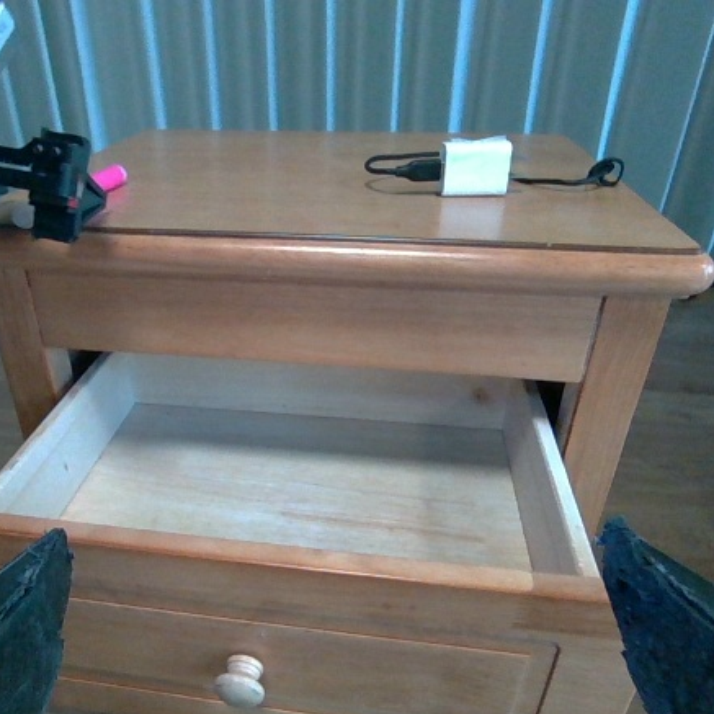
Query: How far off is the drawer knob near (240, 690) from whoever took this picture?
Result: roughly 31.4 cm
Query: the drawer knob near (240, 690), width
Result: roughly 2.1 cm
